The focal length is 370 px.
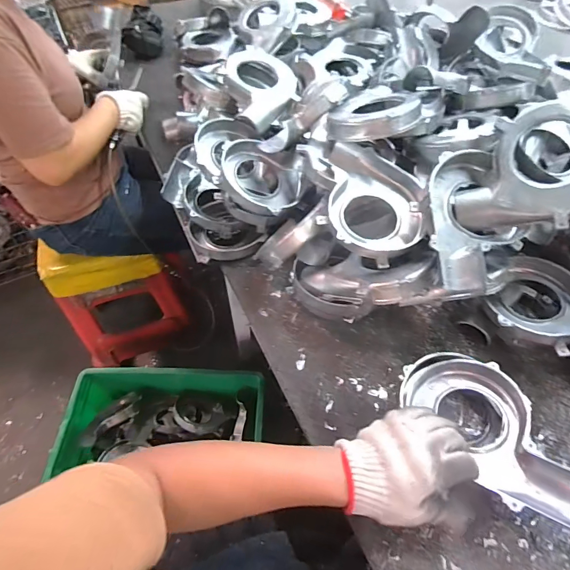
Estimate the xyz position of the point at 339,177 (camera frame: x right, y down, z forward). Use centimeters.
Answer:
(8.0, -15.7, 53.8)

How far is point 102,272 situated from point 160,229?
224 mm

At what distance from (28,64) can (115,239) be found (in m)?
0.380

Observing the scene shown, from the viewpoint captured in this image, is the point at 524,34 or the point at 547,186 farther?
the point at 524,34

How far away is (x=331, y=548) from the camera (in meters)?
0.547

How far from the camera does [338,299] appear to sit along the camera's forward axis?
1.770 feet

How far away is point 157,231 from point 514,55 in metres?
1.007

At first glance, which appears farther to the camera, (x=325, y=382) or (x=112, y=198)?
(x=112, y=198)

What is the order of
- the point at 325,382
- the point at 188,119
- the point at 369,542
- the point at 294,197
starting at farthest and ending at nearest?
the point at 188,119 > the point at 294,197 > the point at 325,382 > the point at 369,542

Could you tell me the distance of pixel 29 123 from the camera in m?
0.627

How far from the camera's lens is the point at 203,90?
2.390 feet

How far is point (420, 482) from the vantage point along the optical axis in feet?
1.281

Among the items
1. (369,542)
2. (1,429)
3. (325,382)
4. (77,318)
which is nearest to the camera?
(369,542)

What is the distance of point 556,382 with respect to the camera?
0.532m

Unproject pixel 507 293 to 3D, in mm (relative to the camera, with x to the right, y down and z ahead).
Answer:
(355, 13, 586)

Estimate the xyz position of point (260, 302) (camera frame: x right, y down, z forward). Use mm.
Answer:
(-41, 29, 613)

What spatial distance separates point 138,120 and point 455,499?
901mm

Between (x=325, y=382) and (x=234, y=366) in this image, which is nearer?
(x=325, y=382)

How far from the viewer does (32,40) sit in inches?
24.40

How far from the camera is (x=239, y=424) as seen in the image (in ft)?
3.461

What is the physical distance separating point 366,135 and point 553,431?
0.487 m

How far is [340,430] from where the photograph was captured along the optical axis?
1.651 feet

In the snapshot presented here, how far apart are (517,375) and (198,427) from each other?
2.577 feet
